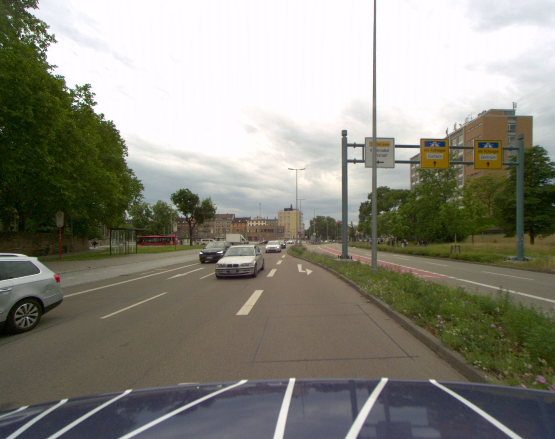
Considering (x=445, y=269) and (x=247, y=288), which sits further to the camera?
(x=445, y=269)

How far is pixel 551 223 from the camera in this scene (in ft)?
83.7

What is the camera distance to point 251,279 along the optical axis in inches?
456

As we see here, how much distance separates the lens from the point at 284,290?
9019 millimetres

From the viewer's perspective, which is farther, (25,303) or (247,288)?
(247,288)

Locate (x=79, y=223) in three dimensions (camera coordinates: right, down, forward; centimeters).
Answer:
(-2887, 72, 4192)

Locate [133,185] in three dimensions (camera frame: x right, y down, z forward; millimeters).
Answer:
(-18639, -4265, 37342)

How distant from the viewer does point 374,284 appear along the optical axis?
28.2 feet

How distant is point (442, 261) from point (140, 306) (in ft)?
72.4

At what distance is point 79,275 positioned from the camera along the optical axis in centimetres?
1496

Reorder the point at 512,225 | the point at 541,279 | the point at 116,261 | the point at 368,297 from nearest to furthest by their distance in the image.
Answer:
the point at 368,297 < the point at 541,279 < the point at 116,261 < the point at 512,225

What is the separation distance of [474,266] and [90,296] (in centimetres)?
2029

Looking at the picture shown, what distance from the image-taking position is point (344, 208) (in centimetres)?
1540

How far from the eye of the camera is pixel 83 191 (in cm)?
2327

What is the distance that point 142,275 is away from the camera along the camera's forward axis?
593 inches

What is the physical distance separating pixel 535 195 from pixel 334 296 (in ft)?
102

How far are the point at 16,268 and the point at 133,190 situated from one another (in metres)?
41.0

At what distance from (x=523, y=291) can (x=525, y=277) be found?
4867mm

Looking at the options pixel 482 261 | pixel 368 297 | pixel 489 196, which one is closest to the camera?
pixel 368 297

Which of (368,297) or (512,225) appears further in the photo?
(512,225)

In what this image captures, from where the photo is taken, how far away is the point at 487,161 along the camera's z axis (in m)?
15.6

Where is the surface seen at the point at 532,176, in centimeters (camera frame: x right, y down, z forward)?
(2815, -472, 2901)

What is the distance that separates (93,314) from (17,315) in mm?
1990
